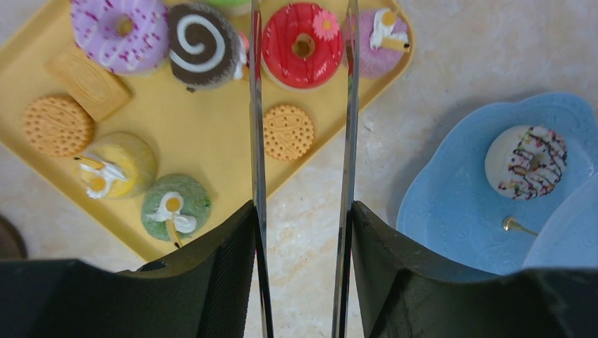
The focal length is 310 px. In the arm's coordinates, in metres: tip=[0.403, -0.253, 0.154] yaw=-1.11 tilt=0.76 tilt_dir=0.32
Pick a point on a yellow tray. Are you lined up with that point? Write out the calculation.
Yellow tray: pixel (183, 134)
Where the gripper would land if lowered straight down: (285, 173)
Offset right in the picture ≈ -0.087 m
Offset up in the picture ≈ 0.036 m
Picture right, in the arm's axes = (cos(yaw), sin(yaw)) = (cos(-1.11), sin(-1.11)) = (0.445, -0.896)
Picture up, in the arm's axes = (-sin(yaw), cos(yaw)) = (0.896, 0.445)
Move = offset right * picture right + offset up * picture up = -0.087 * (0.445, -0.896) + 0.036 * (0.896, 0.445) = (-0.006, 0.094) m
New position = tip + move = (0.403, -0.253) + (-0.006, 0.094) = (0.397, -0.159) m
Length of the move = sqrt((-0.006)^2 + 0.094^2) = 0.094 m
Lined up (within 0.02 m)? 0.094 >= 0.02, so no
